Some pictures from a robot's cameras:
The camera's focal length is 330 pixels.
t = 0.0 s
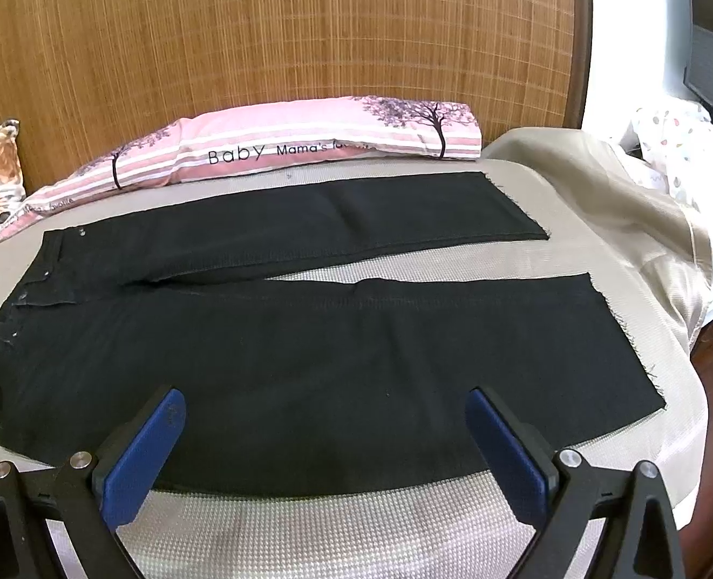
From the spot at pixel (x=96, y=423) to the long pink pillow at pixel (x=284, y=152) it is 18 in.
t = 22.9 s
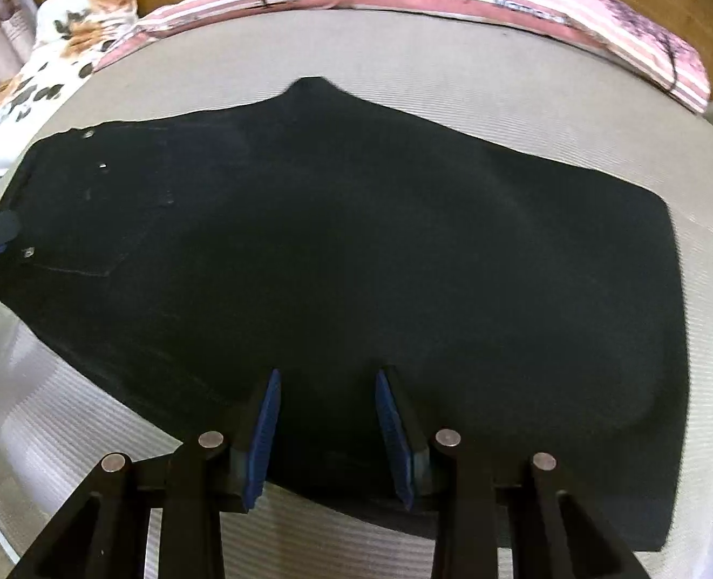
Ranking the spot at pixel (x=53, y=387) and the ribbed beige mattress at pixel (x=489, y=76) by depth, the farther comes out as the ribbed beige mattress at pixel (x=489, y=76).
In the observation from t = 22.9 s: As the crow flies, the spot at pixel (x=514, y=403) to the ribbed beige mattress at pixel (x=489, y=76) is 10 in.
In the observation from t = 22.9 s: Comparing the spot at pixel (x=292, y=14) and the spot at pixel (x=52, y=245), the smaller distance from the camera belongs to the spot at pixel (x=52, y=245).
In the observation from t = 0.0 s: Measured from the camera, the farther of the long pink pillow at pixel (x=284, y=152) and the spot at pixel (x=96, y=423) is the long pink pillow at pixel (x=284, y=152).
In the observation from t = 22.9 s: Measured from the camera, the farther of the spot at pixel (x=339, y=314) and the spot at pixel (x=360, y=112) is the spot at pixel (x=360, y=112).
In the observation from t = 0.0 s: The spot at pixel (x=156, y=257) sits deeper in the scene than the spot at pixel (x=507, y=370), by 3 in.
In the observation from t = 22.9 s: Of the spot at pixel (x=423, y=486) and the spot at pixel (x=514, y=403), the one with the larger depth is the spot at pixel (x=514, y=403).
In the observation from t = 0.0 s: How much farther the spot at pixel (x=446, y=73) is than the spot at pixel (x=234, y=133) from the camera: 4 in.
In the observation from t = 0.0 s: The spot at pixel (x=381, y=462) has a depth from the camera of 8 in.
